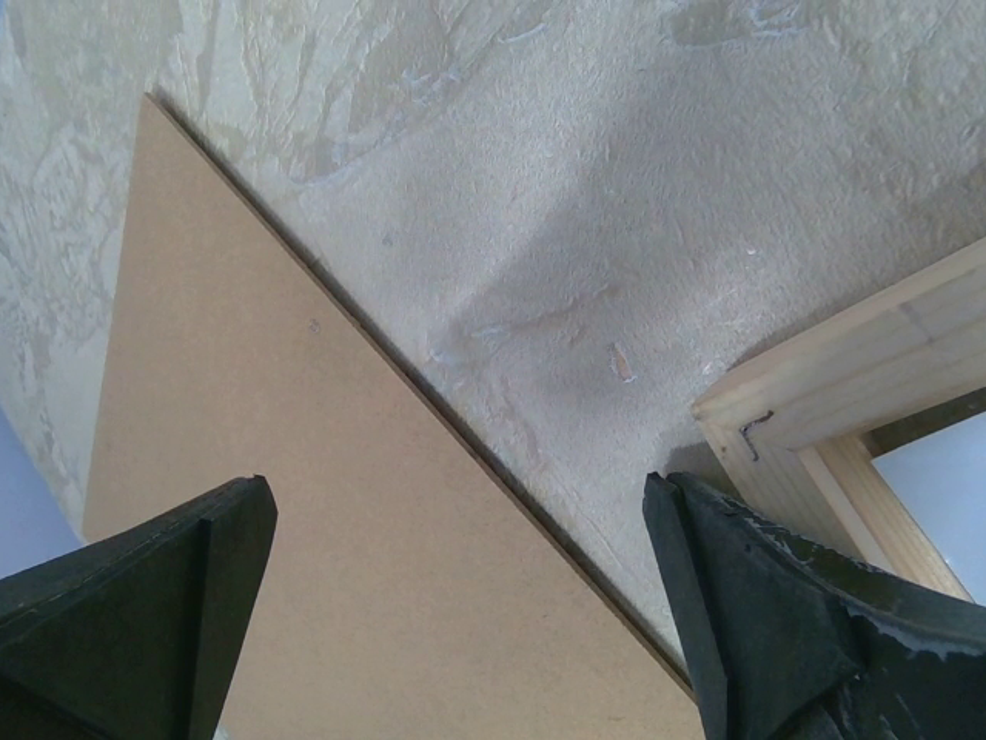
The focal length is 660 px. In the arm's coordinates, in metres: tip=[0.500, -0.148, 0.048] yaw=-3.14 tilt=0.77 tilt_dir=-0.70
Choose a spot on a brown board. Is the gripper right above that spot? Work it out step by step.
Brown board: at (438, 632)
Spot straight below the gripper: (540, 439)
Offset right in the picture ≈ -0.039 m
Offset up in the picture ≈ -0.085 m
Picture right, in the arm's axes = (cos(yaw), sin(yaw)) = (cos(-3.14), sin(-3.14)) = (-1.000, -0.002)
Picture up, in the arm's axes = (-sin(yaw), cos(yaw)) = (0.002, -1.000)
Move = offset right × picture right + offset up × picture up = -0.039 × (-1.000, -0.002) + (-0.085) × (0.002, -1.000) = (0.039, 0.085) m
Goal = tip + move = (0.500, -0.148) + (0.039, 0.085) = (0.539, -0.063) m
Length of the move = √(0.039² + 0.085²) = 0.094 m
Lined up (within 0.02 m)? 0.094 ≥ 0.02, so no
